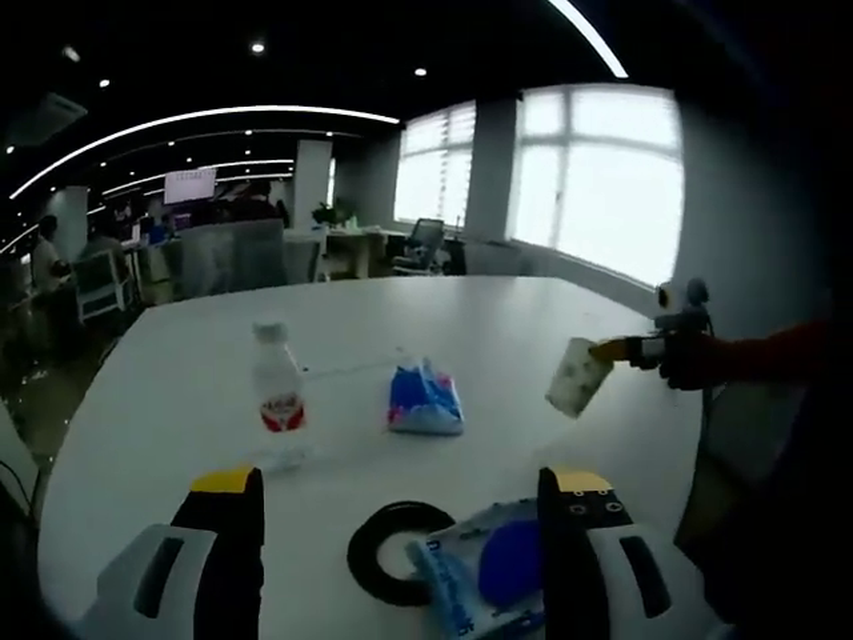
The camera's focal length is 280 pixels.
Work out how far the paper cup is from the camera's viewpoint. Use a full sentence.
The paper cup appears at a camera distance of 12.1 in.
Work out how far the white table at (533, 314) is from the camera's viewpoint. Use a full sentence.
The white table appears at a camera distance of 31.7 in.
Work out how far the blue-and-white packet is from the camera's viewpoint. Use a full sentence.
The blue-and-white packet appears at a camera distance of 6.9 in.
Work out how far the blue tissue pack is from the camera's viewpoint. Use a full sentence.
The blue tissue pack appears at a camera distance of 15.5 in.
